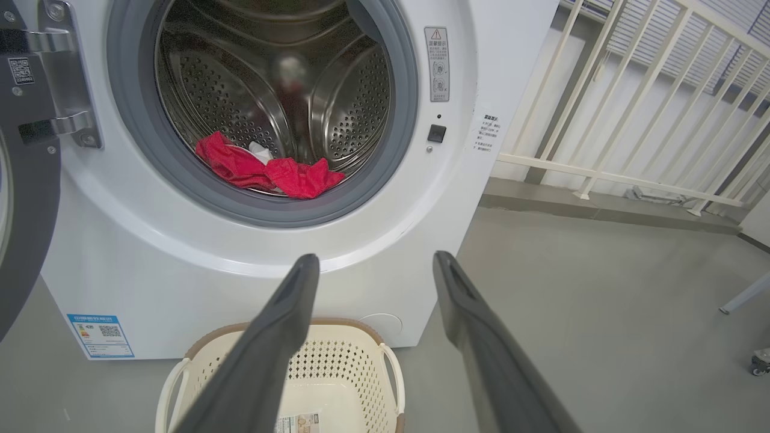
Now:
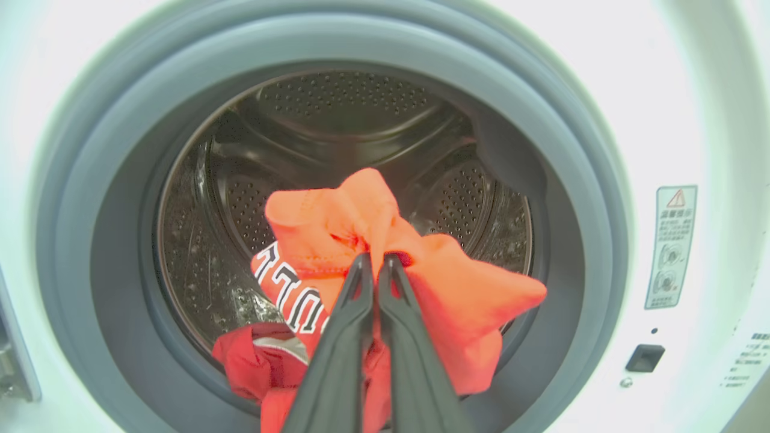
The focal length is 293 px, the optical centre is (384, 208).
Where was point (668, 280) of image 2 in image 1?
[440, 84]
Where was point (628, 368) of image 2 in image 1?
[428, 139]
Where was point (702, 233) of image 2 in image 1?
[454, 57]
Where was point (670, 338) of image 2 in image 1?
[448, 121]
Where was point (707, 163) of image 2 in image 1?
[449, 15]
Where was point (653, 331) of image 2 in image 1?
[438, 116]
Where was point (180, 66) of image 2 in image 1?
out of view
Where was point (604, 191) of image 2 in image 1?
[396, 27]
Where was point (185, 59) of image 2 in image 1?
out of view
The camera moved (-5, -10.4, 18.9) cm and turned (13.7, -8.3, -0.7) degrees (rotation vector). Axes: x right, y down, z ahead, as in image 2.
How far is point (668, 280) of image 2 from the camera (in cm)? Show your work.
In image 1: (440, 84)
Lens distortion: too large to triangulate
Estimated depth ≈ 16.5 cm
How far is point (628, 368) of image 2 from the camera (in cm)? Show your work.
In image 1: (428, 139)
Lens distortion: too large to triangulate
Estimated depth ≈ 18.4 cm
